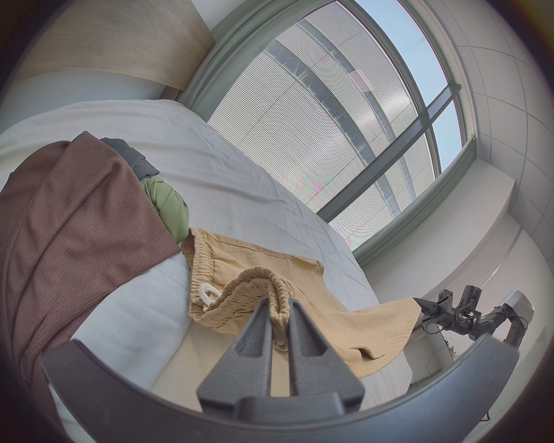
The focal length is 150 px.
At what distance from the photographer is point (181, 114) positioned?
59.4cm

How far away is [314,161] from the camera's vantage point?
1205mm

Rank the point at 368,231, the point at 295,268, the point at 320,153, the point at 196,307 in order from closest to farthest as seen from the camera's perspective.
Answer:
the point at 196,307
the point at 295,268
the point at 320,153
the point at 368,231

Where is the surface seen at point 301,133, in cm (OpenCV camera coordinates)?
(19.3, -69.1, 105.3)

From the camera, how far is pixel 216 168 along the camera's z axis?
49.4cm

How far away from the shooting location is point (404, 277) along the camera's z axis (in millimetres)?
1465

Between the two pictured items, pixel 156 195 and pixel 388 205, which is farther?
pixel 388 205

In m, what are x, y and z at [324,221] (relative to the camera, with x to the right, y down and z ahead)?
(0.462, -0.003, 1.408)

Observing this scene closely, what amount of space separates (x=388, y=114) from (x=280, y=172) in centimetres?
120.0

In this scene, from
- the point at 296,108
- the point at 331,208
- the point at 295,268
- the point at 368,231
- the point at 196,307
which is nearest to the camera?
the point at 196,307

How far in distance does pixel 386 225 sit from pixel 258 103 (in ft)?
6.136

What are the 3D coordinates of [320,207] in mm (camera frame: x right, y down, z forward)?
(446, -154, 1499)

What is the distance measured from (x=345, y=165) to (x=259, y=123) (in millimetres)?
838

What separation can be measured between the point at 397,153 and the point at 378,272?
1498mm

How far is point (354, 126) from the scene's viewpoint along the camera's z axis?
1068 mm

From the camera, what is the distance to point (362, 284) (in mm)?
916

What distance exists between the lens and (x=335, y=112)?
38.82 inches

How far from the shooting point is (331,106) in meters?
0.959

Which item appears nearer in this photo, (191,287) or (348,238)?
(191,287)

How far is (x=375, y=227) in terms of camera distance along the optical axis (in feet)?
5.386

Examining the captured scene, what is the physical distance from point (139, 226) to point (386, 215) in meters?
2.068

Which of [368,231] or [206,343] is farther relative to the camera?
[368,231]

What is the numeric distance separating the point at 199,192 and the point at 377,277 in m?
2.227
